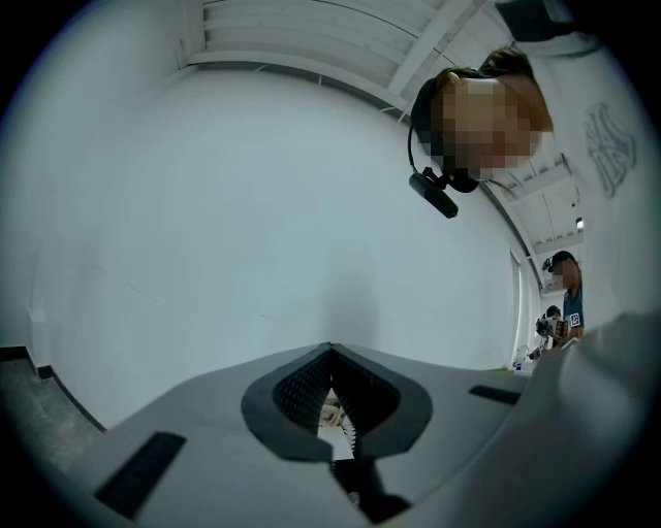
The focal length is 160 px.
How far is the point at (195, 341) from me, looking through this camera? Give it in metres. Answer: 0.366
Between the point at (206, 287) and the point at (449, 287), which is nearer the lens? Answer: point at (206, 287)
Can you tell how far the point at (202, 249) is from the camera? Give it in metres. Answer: 0.419
